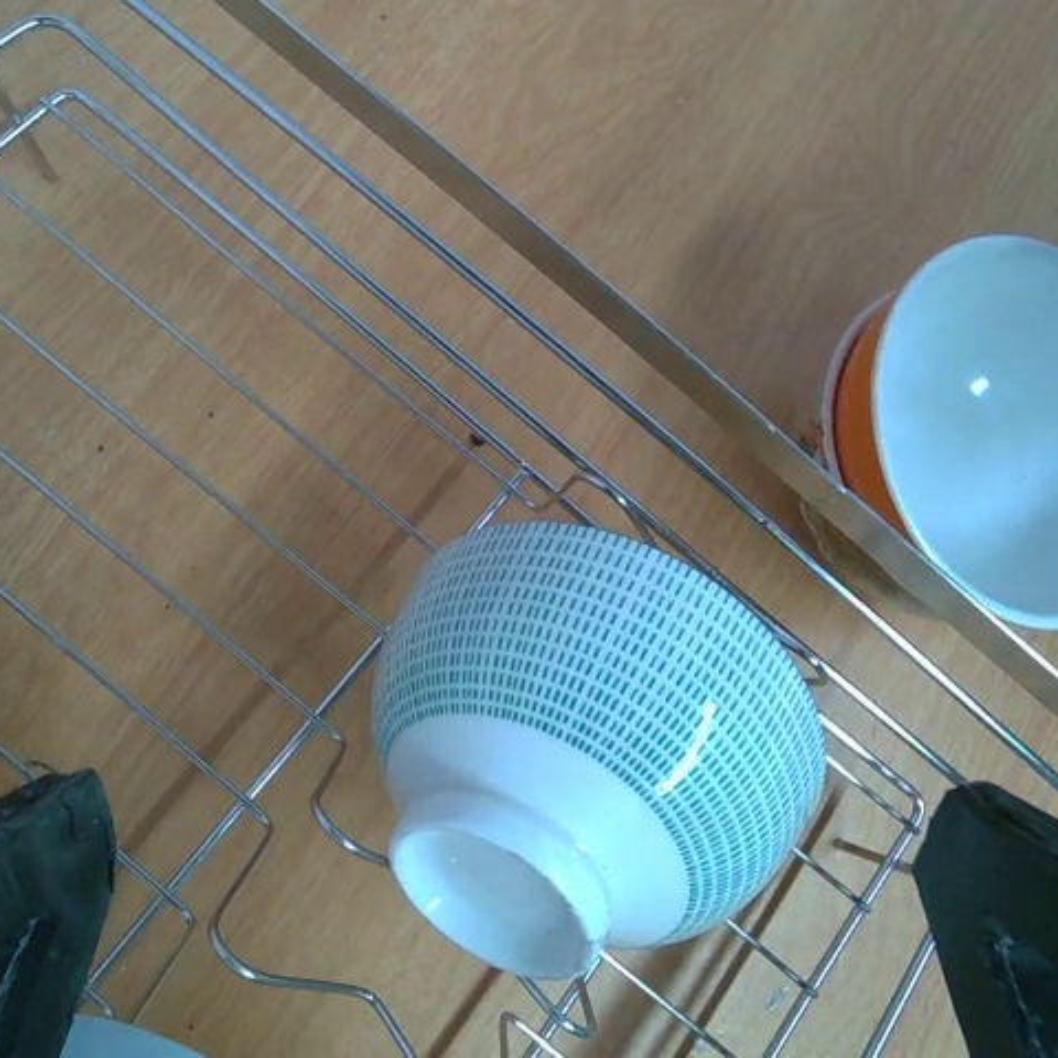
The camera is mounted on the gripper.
The distance from the camera to the blue-and-white patterned bowl at [600, 743] is 16.6 centimetres.
The width of the blue-and-white patterned bowl at [600, 743] is 9.3 centimetres.
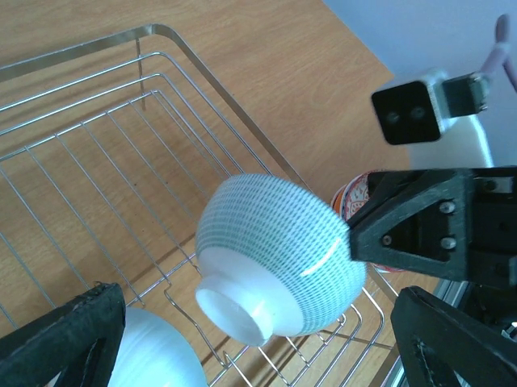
The distance from the camera to the blue-patterned bowl at [280, 274] is 15.7 centimetres.
The width of the blue-patterned bowl at [280, 274] is 9.8 centimetres.
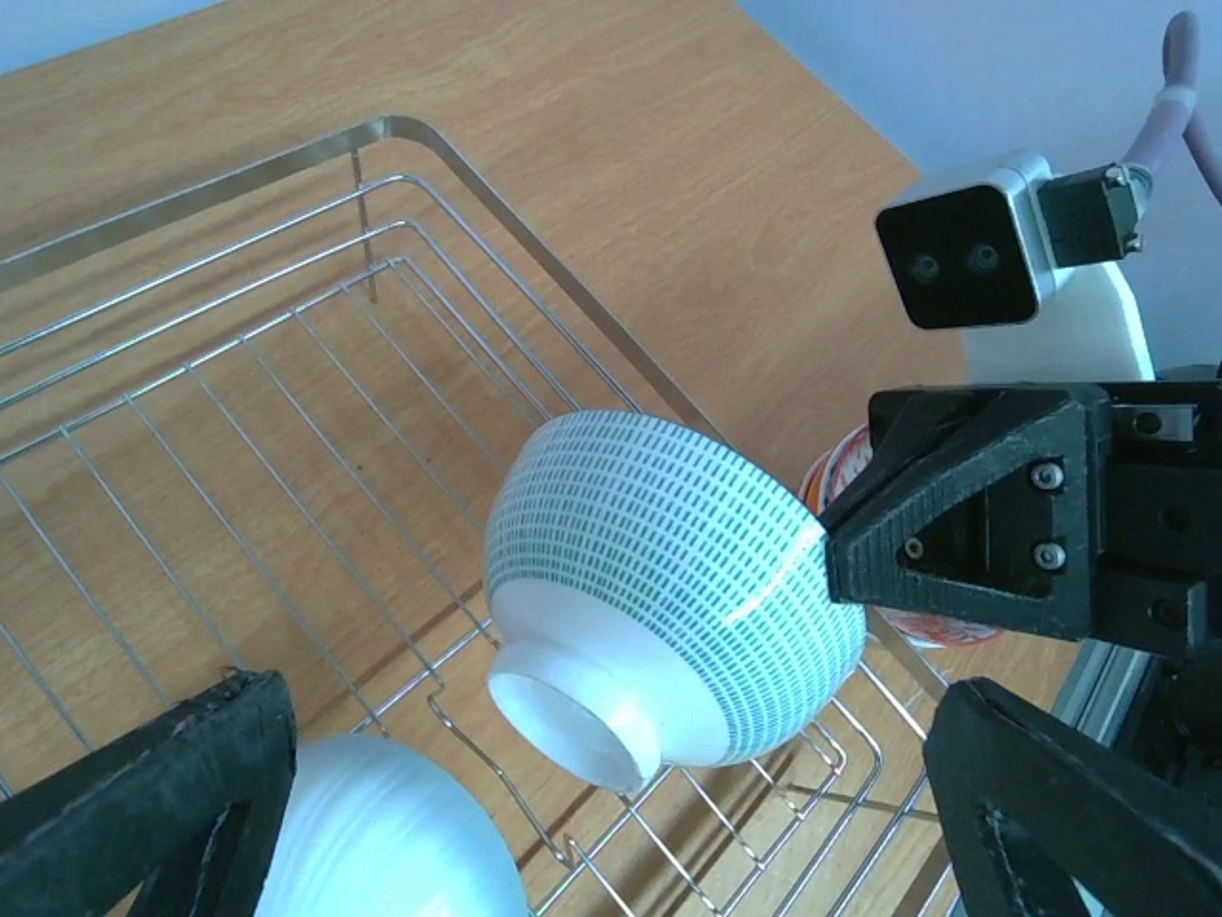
The distance from the camera to the blue-patterned bowl at [669, 619] is 16.6 centimetres.
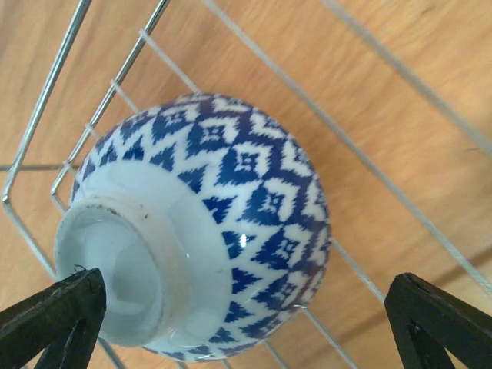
The distance from the camera to the blue-and-white patterned bowl at [197, 211] is 8.9 centimetres.
